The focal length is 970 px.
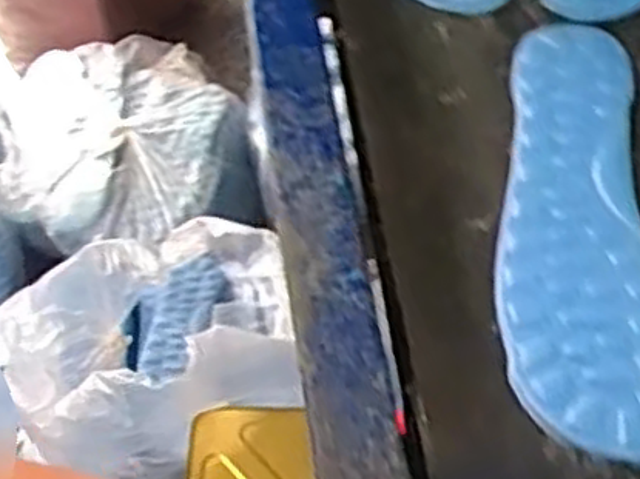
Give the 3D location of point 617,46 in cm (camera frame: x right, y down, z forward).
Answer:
(16.9, -10.9, 56.1)

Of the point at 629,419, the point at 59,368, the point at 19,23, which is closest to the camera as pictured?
the point at 629,419

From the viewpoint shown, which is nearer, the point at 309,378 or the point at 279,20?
the point at 309,378

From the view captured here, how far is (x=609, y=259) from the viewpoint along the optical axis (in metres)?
0.477

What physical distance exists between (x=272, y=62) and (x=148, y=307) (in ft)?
1.616

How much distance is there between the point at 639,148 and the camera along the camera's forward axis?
0.518m

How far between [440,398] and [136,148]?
755 millimetres

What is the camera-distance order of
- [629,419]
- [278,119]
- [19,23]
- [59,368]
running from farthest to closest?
[19,23]
[59,368]
[278,119]
[629,419]

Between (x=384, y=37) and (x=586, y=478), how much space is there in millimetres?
279

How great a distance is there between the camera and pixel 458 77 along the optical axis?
552 millimetres

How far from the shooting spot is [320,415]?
44.3cm

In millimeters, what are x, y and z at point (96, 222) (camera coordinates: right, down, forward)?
(-256, -19, 1115)

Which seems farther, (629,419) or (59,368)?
(59,368)

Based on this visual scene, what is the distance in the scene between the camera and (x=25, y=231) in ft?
3.676

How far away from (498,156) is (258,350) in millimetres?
382

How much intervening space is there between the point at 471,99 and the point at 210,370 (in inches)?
14.49

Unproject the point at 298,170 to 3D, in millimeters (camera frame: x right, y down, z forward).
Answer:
(-11, -36, 516)

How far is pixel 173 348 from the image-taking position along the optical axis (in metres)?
0.972

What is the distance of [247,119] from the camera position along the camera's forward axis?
1186 millimetres

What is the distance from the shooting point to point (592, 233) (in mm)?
485

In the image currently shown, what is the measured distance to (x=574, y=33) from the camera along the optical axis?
56.2cm

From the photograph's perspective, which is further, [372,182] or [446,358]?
[372,182]

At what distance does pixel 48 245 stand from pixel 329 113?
2.180ft
